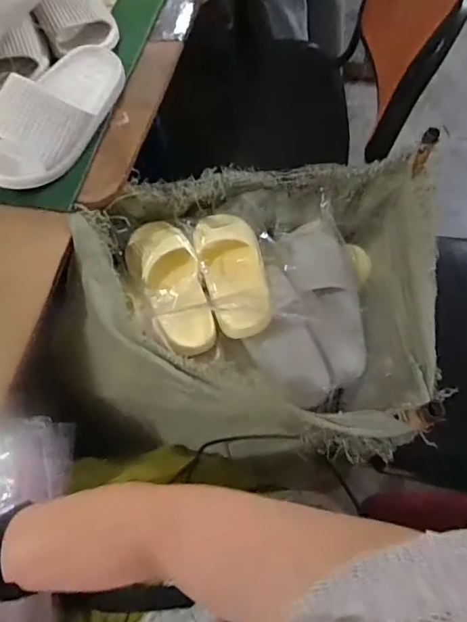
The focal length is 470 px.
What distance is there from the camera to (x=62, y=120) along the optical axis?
63.9cm

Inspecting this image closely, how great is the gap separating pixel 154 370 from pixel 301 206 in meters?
0.474

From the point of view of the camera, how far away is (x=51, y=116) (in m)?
0.632

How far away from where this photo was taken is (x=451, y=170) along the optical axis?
1.782 m

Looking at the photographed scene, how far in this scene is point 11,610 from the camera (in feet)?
1.579

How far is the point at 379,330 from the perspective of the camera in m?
0.774

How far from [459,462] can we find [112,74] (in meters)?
0.980

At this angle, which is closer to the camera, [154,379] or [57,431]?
[57,431]

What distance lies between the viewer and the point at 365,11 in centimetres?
102.7

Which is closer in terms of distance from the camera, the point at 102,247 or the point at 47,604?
the point at 47,604

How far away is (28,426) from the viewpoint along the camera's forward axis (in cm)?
52.9

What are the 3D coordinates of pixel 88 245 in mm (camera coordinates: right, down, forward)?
(-200, -90, 649)

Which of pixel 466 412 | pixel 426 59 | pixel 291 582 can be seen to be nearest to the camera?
pixel 291 582

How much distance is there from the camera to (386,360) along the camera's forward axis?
2.382ft

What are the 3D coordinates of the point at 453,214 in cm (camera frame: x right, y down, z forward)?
(82.2, -36.0, 176.4)

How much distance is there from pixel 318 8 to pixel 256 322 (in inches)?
43.09

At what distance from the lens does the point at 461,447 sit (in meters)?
0.983

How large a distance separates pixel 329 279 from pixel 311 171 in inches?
8.28

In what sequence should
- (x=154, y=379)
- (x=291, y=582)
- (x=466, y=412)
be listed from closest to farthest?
(x=291, y=582) → (x=154, y=379) → (x=466, y=412)

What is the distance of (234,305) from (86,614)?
0.438m

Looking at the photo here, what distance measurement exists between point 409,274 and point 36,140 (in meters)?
0.538

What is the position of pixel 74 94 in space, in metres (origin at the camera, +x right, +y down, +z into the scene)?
(-0.232, -0.316, 0.691)

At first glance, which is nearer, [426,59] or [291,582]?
[291,582]
